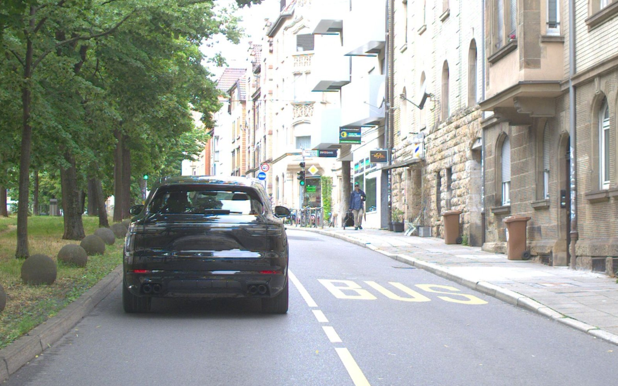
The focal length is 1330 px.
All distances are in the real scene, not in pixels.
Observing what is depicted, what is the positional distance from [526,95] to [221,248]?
13.1 m

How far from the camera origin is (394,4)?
1996 inches

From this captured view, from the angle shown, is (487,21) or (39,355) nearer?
(39,355)

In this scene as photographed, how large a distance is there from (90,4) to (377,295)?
24.2ft

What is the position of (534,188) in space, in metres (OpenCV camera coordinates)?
(4.95, -0.10, 29.38)

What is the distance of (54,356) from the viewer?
1193 cm

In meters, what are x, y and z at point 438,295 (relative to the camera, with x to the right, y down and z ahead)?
(1.99, 1.56, 20.42)

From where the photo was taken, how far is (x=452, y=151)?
133 ft

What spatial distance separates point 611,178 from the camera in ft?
78.8

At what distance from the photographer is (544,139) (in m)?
28.5

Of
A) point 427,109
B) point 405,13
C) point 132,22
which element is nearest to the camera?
point 132,22

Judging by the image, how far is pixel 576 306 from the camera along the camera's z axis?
17.9 m

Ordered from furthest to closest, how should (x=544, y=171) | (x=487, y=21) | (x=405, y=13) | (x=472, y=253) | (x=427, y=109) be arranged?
(x=405, y=13)
(x=427, y=109)
(x=487, y=21)
(x=472, y=253)
(x=544, y=171)

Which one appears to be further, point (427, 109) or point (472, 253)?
point (427, 109)

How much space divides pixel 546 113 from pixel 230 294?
1327 centimetres

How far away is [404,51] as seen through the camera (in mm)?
50592

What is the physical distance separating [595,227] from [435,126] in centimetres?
2041

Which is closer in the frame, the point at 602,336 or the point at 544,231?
the point at 602,336

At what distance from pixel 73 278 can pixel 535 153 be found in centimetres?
1337

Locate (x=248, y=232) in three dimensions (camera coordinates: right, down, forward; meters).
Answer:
(-0.67, 0.44, 14.87)

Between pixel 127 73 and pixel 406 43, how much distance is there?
1791 cm

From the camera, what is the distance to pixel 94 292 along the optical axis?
56.2ft

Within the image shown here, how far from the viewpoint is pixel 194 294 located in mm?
14862
